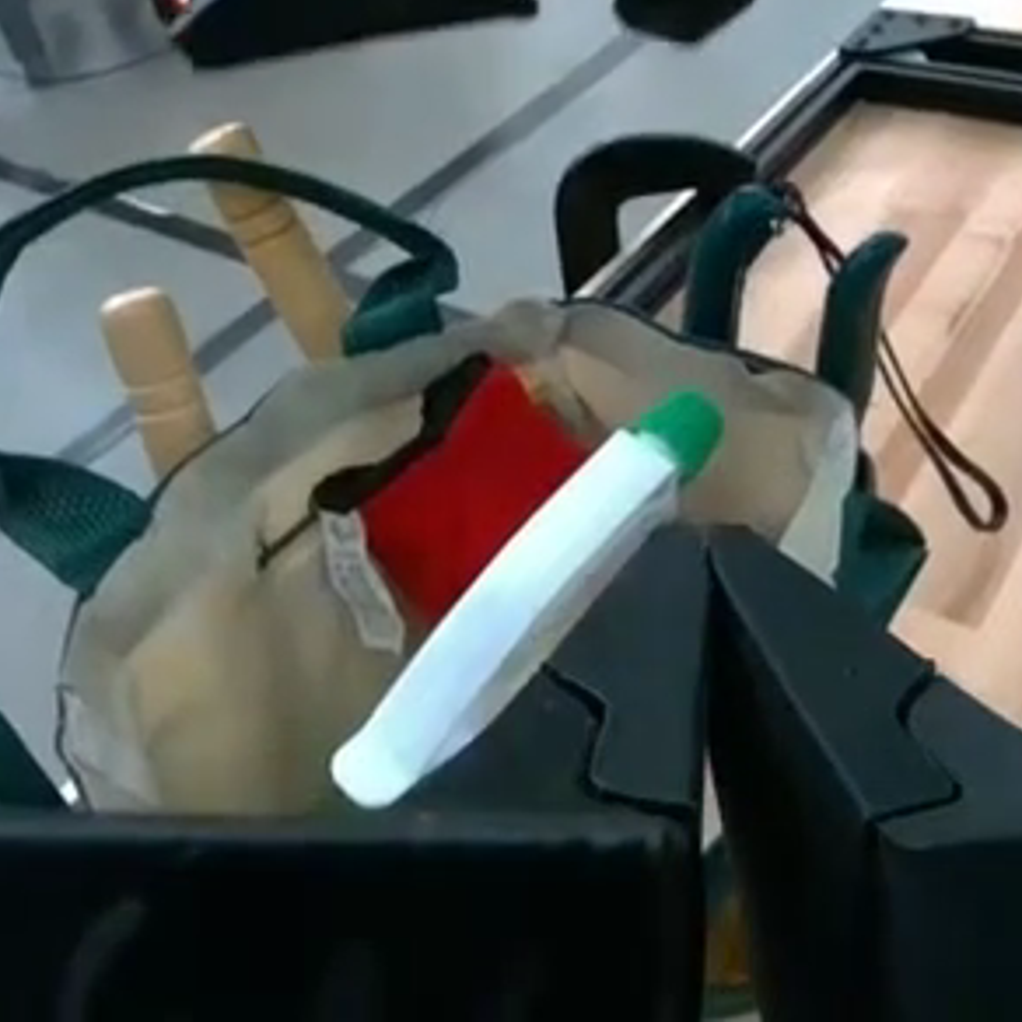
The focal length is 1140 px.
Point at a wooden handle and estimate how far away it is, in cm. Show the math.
Position in the image: (145, 337)
Edge pixels: (129, 291), (188, 455)
Span in pixels = √((188 - 129)² + (455 - 291)²) = 174 px
Actual span ≈ 3.9 cm
Depth = focal length · actual span / span in pixels = 1140 · 3.9 / 174 = 25.6 cm
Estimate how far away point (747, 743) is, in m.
0.08
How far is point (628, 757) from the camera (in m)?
0.06
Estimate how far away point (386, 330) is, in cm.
27.8
